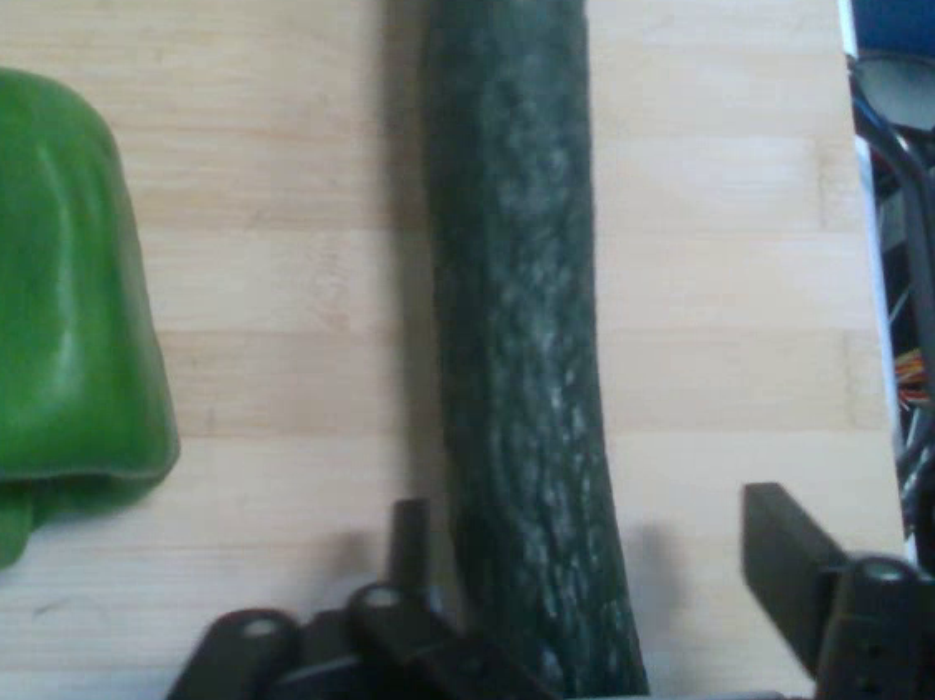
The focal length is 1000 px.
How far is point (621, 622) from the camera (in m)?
0.18
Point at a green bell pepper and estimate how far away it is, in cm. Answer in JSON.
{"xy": [7, 291], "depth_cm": 16.3}
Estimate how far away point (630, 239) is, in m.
0.24
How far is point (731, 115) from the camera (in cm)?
24.9
